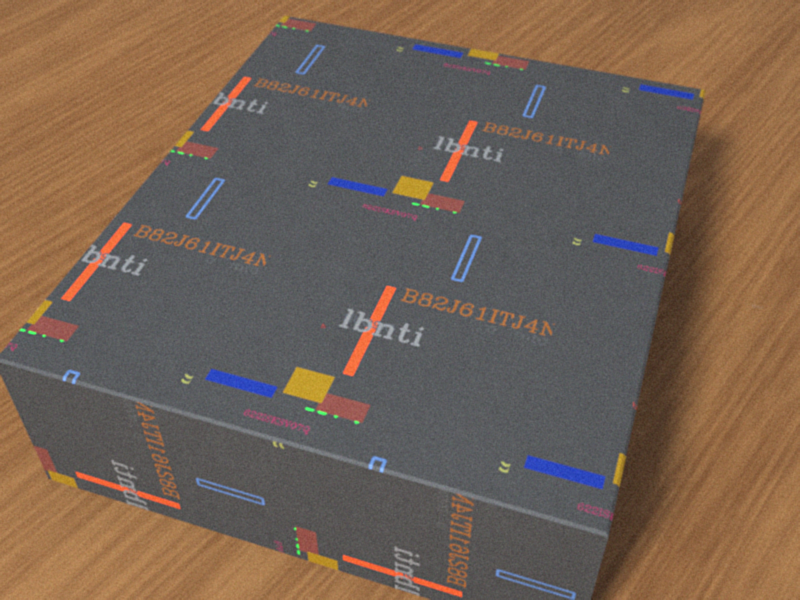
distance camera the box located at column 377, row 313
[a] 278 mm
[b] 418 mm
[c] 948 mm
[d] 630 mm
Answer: [a] 278 mm
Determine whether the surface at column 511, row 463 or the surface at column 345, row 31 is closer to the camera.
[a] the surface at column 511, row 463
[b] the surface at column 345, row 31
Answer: [a] the surface at column 511, row 463
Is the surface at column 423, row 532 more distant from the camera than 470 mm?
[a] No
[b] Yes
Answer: [a] No
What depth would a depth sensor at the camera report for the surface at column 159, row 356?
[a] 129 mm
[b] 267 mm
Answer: [b] 267 mm
